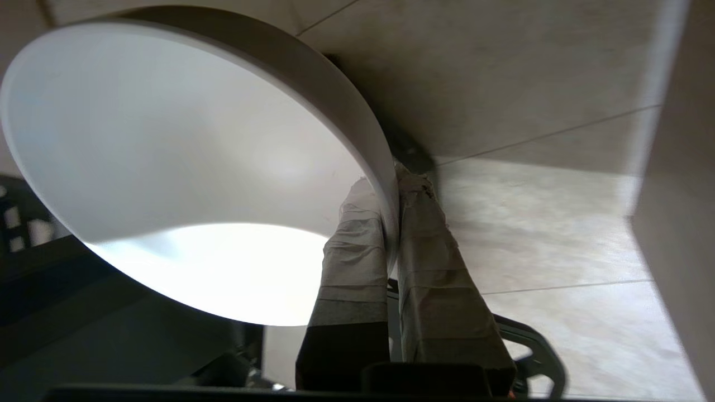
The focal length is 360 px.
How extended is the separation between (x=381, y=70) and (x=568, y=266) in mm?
517

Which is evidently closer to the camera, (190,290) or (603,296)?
(190,290)

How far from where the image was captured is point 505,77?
0.593m

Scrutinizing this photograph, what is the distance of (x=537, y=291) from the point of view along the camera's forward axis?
0.740m

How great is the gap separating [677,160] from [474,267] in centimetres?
41.0

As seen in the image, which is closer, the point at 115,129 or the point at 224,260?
the point at 115,129

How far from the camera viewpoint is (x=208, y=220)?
0.596 feet

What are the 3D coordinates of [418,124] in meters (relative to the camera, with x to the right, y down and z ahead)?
(0.111, -0.147, 0.683)

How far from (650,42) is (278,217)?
60.5cm

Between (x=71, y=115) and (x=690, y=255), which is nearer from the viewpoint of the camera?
(x=71, y=115)

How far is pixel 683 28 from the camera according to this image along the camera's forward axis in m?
0.466

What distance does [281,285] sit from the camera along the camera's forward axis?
0.181 metres

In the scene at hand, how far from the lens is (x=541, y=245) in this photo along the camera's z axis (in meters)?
0.697

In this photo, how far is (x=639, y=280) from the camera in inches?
25.54

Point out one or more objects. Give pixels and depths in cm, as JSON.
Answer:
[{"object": "dish", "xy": [168, 140], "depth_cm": 16.0}]

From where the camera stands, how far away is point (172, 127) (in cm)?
15.7

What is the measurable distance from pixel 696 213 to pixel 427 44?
0.440 m

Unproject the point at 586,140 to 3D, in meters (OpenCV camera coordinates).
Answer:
(0.376, -0.102, 0.594)
